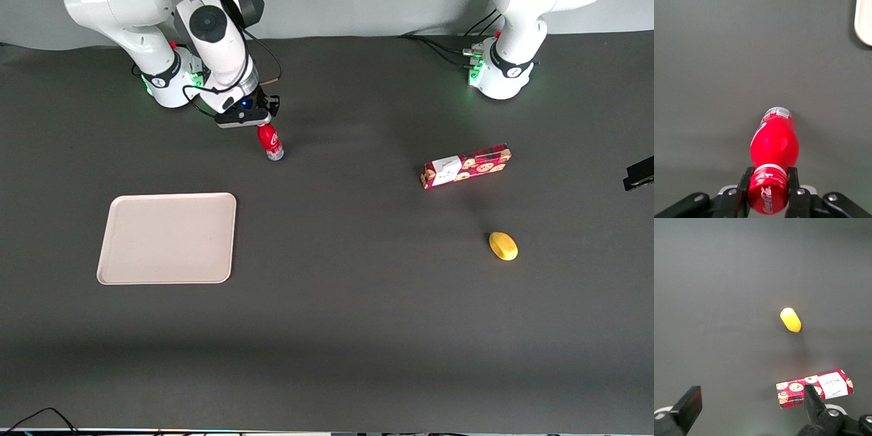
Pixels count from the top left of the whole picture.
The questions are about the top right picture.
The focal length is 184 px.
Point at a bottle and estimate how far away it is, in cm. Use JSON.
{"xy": [773, 142], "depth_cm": 16.9}
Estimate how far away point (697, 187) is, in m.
0.360
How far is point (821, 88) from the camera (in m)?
0.304
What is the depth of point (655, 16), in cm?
29.1
